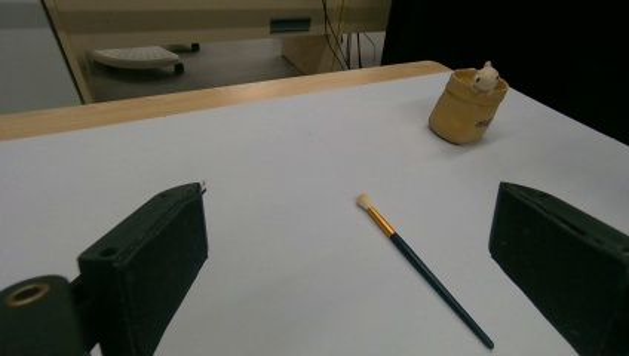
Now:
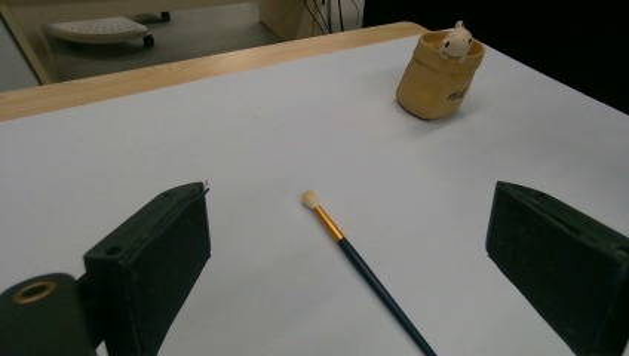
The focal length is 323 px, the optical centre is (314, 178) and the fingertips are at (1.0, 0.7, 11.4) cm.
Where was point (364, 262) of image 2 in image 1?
[416, 254]
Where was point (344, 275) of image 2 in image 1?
[398, 263]
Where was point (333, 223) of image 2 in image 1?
[385, 221]
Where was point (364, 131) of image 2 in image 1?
[402, 150]
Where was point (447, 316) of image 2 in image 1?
[488, 303]
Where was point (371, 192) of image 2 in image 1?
[414, 199]
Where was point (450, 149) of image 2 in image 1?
[478, 168]
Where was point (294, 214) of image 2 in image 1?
[350, 213]
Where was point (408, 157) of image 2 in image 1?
[443, 173]
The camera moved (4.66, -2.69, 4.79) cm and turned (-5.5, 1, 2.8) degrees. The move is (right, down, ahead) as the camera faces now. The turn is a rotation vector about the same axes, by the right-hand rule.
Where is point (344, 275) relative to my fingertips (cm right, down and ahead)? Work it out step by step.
In image 1: (398, 263)
Lens distortion: small
Without the rotation = (398, 263) rotated by (5.5, -1, -2.8) degrees = (394, 226)
Parallax in x = 394 − 344 = 50 px
Pixels from centre = 394 − 314 = 80 px
Depth = (focal length × move right − pixels from centre × move ahead) ÷ parallax = (323 × 4.66 − 80 × 4.79) ÷ 50 = (1505.18 − 383.2) ÷ 50 = 1121.98 ÷ 50 = 22.4 cm
Right of the camera = (x − centre x) × depth ÷ focal length = (344 − 314) × 22.4 ÷ 323 = 2.1 cm
Down from the camera = (y − centre y) × depth ÷ focal length = (275 − 178) × 22.4 ÷ 323 = 6.7 cm
Offset = (right, down, depth) − fingertips = (2.1, 6.7, 22.4) − (1.0, 0.7, 11.4) = (1.1, 6.0, 11.0) cm
Between the fingers? no
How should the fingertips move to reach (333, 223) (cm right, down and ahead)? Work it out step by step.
In image 1: (385, 221)
Lens distortion: small
Without the rotation = (385, 221) rotated by (5.5, -1, -2.8) degrees = (380, 186)
Parallax in x = 380 − 333 = 47 px
Pixels from centre = 380 − 314 = 66 px
Depth = (focal length × move right − pixels from centre × move ahead) ÷ parallax = (323 × 4.66 − 66 × 4.79) ÷ 47 = (1505.18 − 316.14) ÷ 47 = 1189.04 ÷ 47 = 25.3 cm
Right of the camera = (x − centre x) × depth ÷ focal length = (333 − 314) × 25.3 ÷ 323 = 1.5 cm
Down from the camera = (y − centre y) × depth ÷ focal length = (223 − 178) × 25.3 ÷ 323 = 3.5 cm
Offset = (right, down, depth) − fingertips = (1.5, 3.5, 25.3) − (1.0, 0.7, 11.4) = (0.5, 2.8, 13.9) cm
Between the fingers? no
